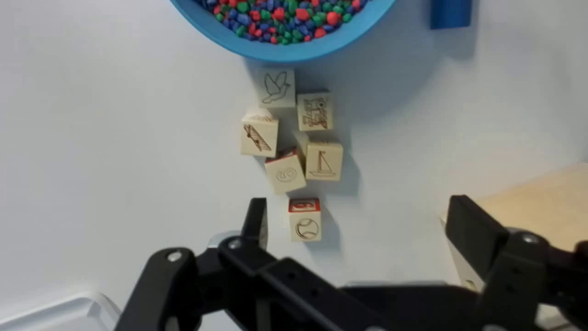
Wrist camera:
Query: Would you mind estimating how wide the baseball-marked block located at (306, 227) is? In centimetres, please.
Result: 2.9 centimetres
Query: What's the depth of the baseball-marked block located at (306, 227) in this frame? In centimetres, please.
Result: 30.9 centimetres
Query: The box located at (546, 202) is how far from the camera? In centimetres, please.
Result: 32.2 centimetres
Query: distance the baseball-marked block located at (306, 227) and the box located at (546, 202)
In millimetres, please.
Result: 230 millimetres
